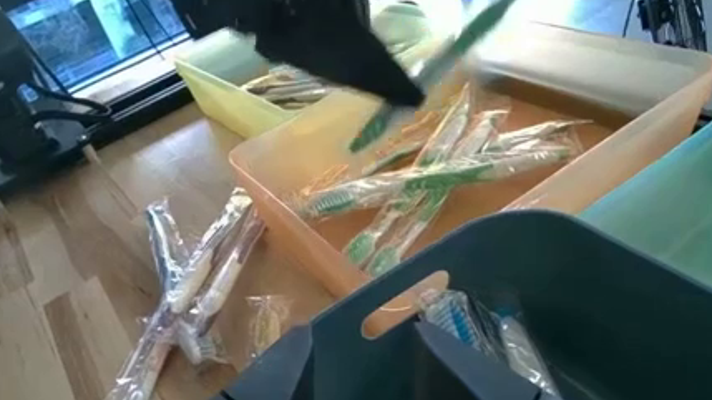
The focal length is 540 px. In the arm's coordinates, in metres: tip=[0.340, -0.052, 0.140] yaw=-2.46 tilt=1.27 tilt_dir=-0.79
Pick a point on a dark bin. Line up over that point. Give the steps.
Dark bin: at (671, 372)
Spot straight below the gripper: below the image
Offset right in the image ≈ 0.095 m
Offset up in the image ≈ 0.058 m
Image right, in the arm's axes = (cos(yaw), sin(yaw)) = (cos(-2.46), sin(-2.46)) = (-0.777, -0.630)
Image up, in the arm's axes = (-sin(yaw), cos(yaw)) = (0.630, -0.777)
Move = offset right × image right + offset up × image up = 0.095 × (-0.777, -0.630) + 0.058 × (0.630, -0.777) = (-0.037, -0.105) m
Goal = tip + move = (0.340, -0.052) + (-0.037, -0.105) = (0.303, -0.157) m
Length of the move = √((-0.037)² + (-0.105)²) = 0.111 m
Lined up already (within 0.02 m)? 0.111 ≥ 0.02, so no
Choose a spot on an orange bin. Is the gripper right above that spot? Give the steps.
Orange bin: at (634, 85)
Spot straight below the gripper: below the image
Offset right in the image ≈ 0.174 m
Offset up in the image ≈ 0.278 m
Image right, in the arm's axes = (cos(yaw), sin(yaw)) = (cos(-2.46), sin(-2.46)) = (-0.777, -0.630)
Image up, in the arm's axes = (-sin(yaw), cos(yaw)) = (0.630, -0.777)
Move = offset right × image right + offset up × image up = 0.174 × (-0.777, -0.630) + 0.278 × (0.630, -0.777) = (0.040, -0.326) m
Goal = tip + move = (0.340, -0.052) + (0.040, -0.326) = (0.380, -0.378) m
Length of the move = √(0.040² + (-0.326)²) = 0.328 m
Lined up (within 0.02 m)? 0.328 ≥ 0.02, so no
